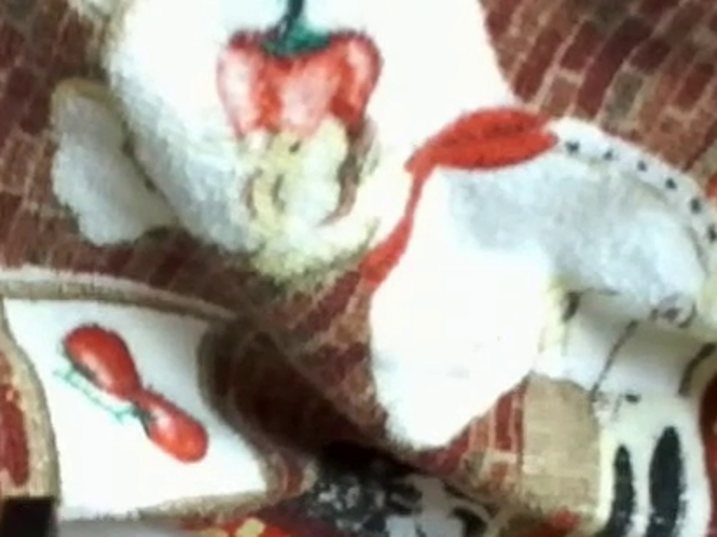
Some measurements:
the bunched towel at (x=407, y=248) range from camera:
237 mm
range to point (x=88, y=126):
221 mm
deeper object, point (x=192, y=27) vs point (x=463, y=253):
Point (x=463, y=253)
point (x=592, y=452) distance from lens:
269 mm
